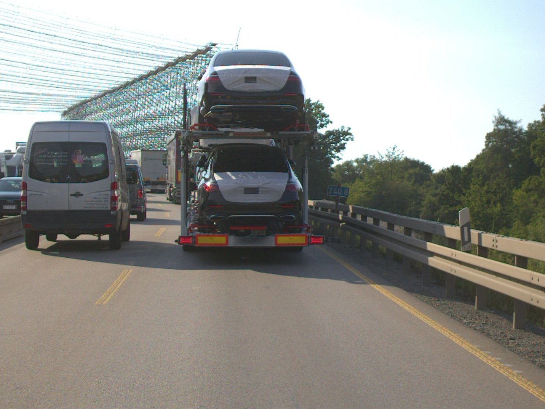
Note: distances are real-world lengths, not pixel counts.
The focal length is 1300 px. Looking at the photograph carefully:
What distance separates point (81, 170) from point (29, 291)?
8.62m

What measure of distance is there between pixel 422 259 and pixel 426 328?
327 inches

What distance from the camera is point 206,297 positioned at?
55.1ft

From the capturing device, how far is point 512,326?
14.3m

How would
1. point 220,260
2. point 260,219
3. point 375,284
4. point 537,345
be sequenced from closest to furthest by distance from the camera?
point 537,345, point 375,284, point 260,219, point 220,260

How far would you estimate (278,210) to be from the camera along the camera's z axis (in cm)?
2394

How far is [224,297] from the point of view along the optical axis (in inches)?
662

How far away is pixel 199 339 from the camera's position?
1244cm

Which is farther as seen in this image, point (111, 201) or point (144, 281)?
point (111, 201)

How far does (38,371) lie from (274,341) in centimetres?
273

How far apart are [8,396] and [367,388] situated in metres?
2.64

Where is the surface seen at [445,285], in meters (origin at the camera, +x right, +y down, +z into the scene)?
(2.67, 1.24, 20.10)

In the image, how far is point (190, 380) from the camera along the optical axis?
32.1 ft

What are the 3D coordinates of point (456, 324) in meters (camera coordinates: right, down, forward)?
(1.96, 1.28, 13.93)

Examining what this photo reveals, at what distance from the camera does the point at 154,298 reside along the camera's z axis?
16525 millimetres

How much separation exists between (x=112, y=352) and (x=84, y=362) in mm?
608

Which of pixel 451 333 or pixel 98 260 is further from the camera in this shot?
pixel 98 260

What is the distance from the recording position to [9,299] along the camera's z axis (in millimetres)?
16149

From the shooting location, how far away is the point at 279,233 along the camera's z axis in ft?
78.4

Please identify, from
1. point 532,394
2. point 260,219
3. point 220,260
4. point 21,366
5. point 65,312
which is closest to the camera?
point 532,394

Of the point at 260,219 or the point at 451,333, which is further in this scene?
the point at 260,219

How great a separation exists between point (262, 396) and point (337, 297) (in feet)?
25.6

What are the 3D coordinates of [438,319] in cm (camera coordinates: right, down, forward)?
(183, 125, 1437)
